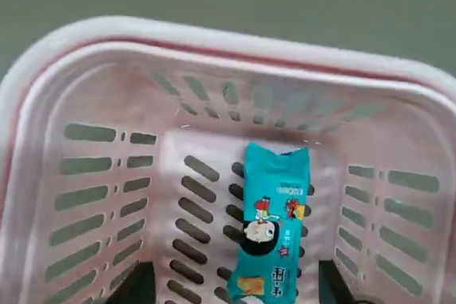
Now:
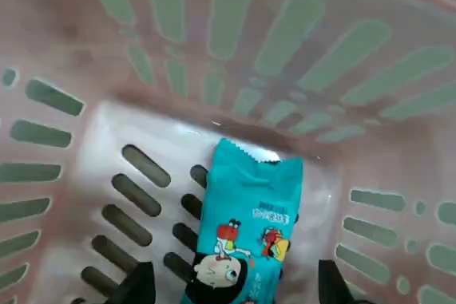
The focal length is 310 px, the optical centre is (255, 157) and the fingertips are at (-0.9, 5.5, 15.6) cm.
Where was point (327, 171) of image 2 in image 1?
[331, 152]
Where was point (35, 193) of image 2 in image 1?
[139, 196]
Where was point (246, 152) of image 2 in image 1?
[267, 149]
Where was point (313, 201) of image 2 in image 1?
[323, 176]
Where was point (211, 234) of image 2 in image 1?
[251, 208]
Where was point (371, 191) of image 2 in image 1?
[360, 166]
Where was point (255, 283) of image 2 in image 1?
[285, 236]
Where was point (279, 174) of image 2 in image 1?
[292, 161]
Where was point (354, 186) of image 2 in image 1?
[350, 162]
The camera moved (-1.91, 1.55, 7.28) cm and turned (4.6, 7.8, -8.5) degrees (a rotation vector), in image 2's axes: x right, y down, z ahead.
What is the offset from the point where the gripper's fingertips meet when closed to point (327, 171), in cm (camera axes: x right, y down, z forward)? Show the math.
Match in image 1: (331, 152)
Lens distortion: small
Corrected for the turn = (331, 152) rotated by (-4.6, -7.8, 8.5) degrees = (286, 185)
Parallax in x = 286 - 327 = -41 px
Pixels from centre = 286 - 255 = 31 px
Depth = (focal length * move right - pixels from centre * move ahead) / parallax = (310 * (-1.91) - 31 * 7.28) / (-41) = (-592.1 - 225.68) / (-41) = -817.78 / (-41) = 19.9 cm
Right of the camera = (x - centre x) * depth / focal length = (327 - 255) * 19.9 / 310 = 4.6 cm
Down from the camera = (y - centre y) * depth / focal length = (171 - 157) * 19.9 / 310 = 0.9 cm
Offset = (right, down, depth) - fingertips = (4.6, 0.9, 19.9) - (-0.9, 5.5, 15.6) = (5.5, -4.6, 4.3) cm
Is that point where the fingertips would close? no
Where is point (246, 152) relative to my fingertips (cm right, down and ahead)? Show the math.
Match in image 1: (267, 149)
Lens distortion: small
Corrected for the turn = (267, 149) rotated by (-4.6, -7.8, 8.5) degrees = (224, 173)
Parallax in x = 224 - 246 = -22 px
Pixels from centre = 224 - 255 = -31 px
Depth = (focal length * move right - pixels from centre * move ahead) / parallax = (310 * (-1.91) - (-31) * 7.28) / (-22) = (-592.1 - (-225.68)) / (-22) = -366.42 / (-22) = 16.7 cm
Right of the camera = (x - centre x) * depth / focal length = (246 - 255) * 16.7 / 310 = -0.5 cm
Down from the camera = (y - centre y) * depth / focal length = (152 - 157) * 16.7 / 310 = -0.3 cm
Offset = (right, down, depth) - fingertips = (-0.5, -0.3, 16.7) - (-0.9, 5.5, 15.6) = (0.4, -5.8, 1.1) cm
Is that point where the fingertips would close? no
